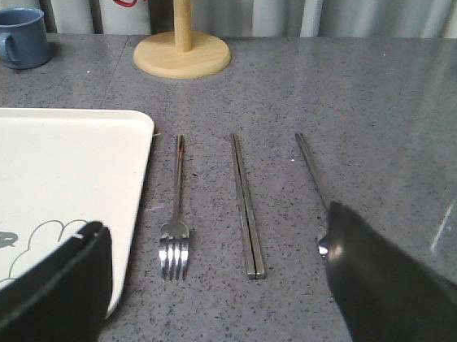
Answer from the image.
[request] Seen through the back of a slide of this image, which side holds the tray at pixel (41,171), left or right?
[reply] right
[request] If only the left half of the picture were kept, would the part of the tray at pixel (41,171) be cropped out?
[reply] no
